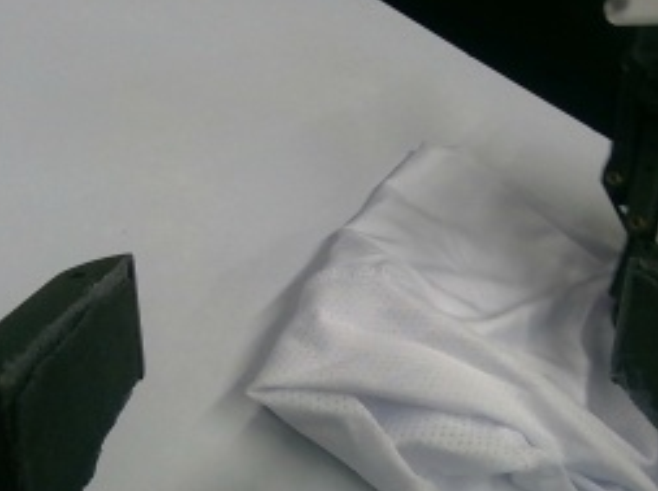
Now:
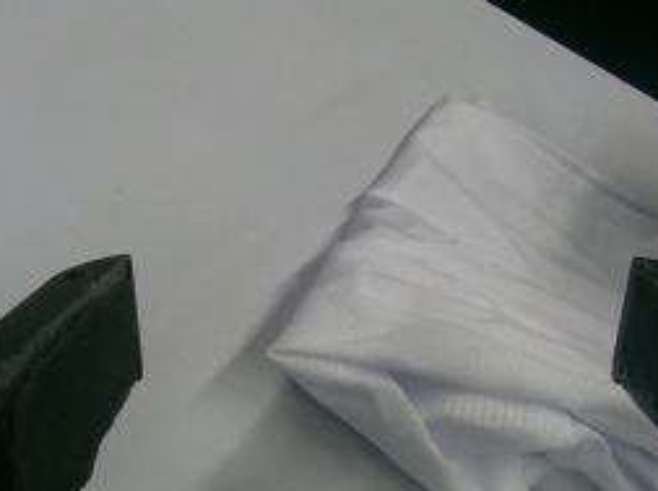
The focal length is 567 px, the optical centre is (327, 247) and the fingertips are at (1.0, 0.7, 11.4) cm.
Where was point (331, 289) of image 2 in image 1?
[309, 319]
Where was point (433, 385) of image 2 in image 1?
[403, 409]
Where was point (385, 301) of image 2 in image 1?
[359, 327]
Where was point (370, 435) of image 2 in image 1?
[345, 458]
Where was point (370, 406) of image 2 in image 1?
[342, 432]
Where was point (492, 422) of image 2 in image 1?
[459, 446]
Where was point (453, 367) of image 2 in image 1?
[422, 392]
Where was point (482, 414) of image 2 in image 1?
[449, 439]
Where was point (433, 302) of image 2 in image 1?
[403, 330]
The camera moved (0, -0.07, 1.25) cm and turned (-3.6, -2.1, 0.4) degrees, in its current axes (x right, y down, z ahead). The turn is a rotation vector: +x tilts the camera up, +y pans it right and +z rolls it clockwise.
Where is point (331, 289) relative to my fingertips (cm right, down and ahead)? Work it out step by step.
Match in image 1: (309, 319)
Lens distortion: small
With the camera's turn undone = (309, 319) rotated by (3.6, 2.1, -0.4) degrees = (330, 283)
Parallax in y = 283 - 289 = -6 px, too small to triangulate
Depth by eye ≈ 16.3 cm
Right of the camera = (x - centre x) * depth / focal length = (331 - 327) * 16.3 / 567 = 0.1 cm
Down from the camera = (y - centre y) * depth / focal length = (289 - 247) * 16.3 / 567 = 1.2 cm
Offset = (right, down, depth) - fingertips = (0.1, 1.2, 16.3) - (1.0, 0.7, 11.4) = (-0.9, 0.5, 4.9) cm
Between the fingers? no
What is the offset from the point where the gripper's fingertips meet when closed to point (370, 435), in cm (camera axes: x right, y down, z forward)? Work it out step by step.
Match in image 1: (345, 458)
Lens distortion: small
With the camera's turn undone = (345, 458) rotated by (3.6, 2.1, -0.4) degrees = (367, 418)
Parallax in y = 418 - 435 = -17 px
Pixels from centre = 418 - 247 = 171 px
Depth = (focal length * move down - pixels from centre * move ahead) / parallax = (567 * (-0.07) - 171 * 1.25) / (-17) = (-39.69 - 213.75) / (-17) = -253.44 / (-17) = 14.9 cm
Right of the camera = (x - centre x) * depth / focal length = (370 - 327) * 14.9 / 567 = 1.1 cm
Down from the camera = (y - centre y) * depth / focal length = (435 - 247) * 14.9 / 567 = 4.9 cm
Offset = (right, down, depth) - fingertips = (1.1, 4.9, 14.9) - (1.0, 0.7, 11.4) = (0.1, 4.2, 3.5) cm
Between the fingers? no
